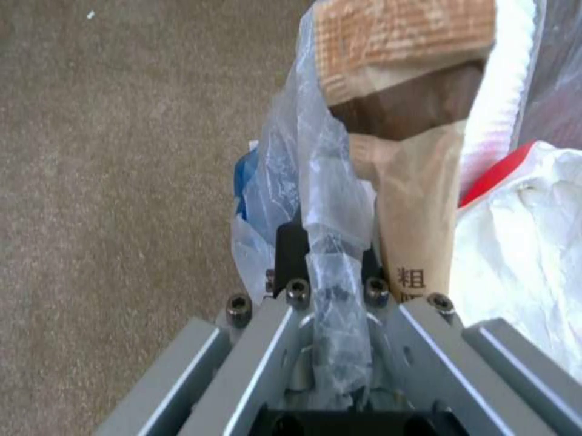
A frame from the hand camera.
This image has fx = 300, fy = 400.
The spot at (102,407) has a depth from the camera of 308mm.
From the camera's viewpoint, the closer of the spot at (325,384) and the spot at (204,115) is the spot at (325,384).
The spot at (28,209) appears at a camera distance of 340mm.
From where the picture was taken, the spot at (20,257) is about 325mm away.
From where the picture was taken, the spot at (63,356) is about 311mm away.
